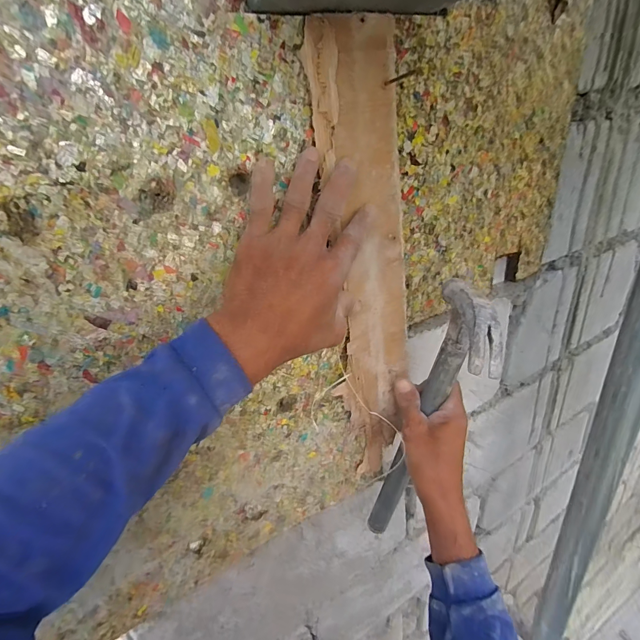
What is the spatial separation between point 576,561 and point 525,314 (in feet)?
1.354

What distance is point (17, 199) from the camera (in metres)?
0.202

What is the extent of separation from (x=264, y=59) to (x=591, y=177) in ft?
1.796

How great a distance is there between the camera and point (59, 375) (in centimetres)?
24.7

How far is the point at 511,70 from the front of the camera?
1.212ft

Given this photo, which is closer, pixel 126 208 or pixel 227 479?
pixel 126 208

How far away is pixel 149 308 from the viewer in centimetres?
26.5

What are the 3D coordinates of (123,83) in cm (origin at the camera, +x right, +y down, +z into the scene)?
(-12.2, -14.6, 21.4)

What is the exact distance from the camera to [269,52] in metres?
0.251

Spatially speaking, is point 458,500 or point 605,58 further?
point 605,58

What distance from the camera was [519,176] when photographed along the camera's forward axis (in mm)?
436

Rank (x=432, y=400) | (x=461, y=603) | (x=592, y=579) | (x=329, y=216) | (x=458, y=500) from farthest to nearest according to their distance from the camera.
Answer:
(x=592, y=579) → (x=432, y=400) → (x=458, y=500) → (x=461, y=603) → (x=329, y=216)

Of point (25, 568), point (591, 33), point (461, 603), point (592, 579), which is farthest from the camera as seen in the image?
point (592, 579)

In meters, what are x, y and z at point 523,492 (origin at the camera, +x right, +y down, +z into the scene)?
(0.508, 0.430, 0.901)

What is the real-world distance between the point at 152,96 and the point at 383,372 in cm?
32.0

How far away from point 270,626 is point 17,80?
66.8 cm

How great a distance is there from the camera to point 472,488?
0.732 m

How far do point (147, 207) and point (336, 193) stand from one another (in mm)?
138

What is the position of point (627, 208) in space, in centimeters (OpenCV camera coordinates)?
(54.4, -19.7, 63.1)

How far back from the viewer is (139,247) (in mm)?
249

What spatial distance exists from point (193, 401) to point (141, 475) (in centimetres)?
5.5

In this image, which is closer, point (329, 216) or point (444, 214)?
point (329, 216)

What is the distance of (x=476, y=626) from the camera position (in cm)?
29.6
